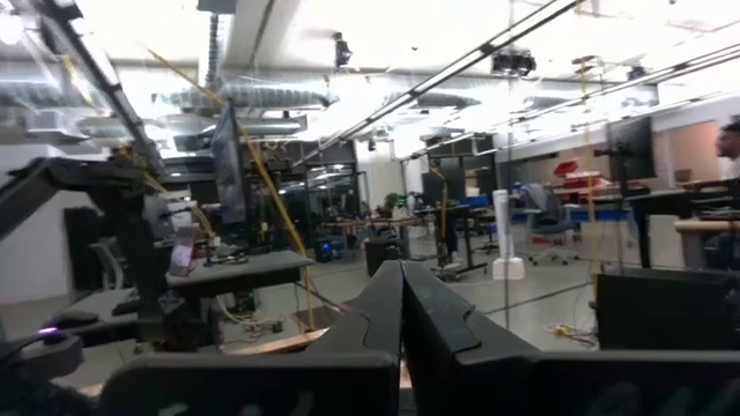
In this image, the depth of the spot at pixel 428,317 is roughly 0.07 metres.
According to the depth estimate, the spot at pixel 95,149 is 4.45 metres from the camera.
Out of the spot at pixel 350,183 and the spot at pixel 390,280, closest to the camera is the spot at pixel 390,280.
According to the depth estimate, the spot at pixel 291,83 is 4.35 metres from the camera.
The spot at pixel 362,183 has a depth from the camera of 5.22 metres.
